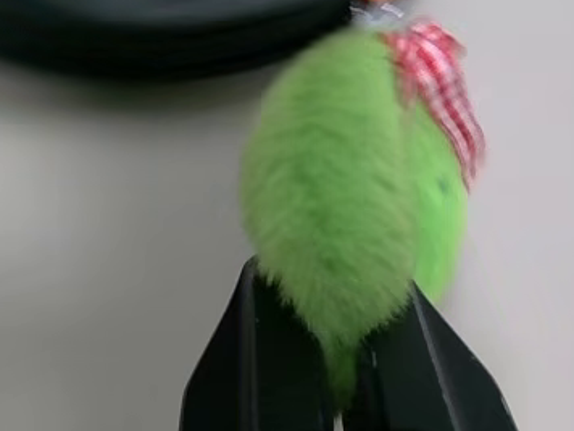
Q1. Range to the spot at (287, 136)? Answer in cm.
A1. Close to 7.7 cm.

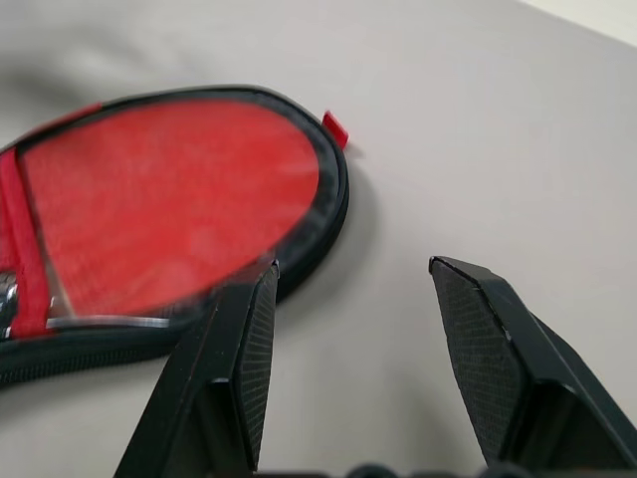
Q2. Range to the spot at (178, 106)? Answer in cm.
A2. Close to 24.8 cm.

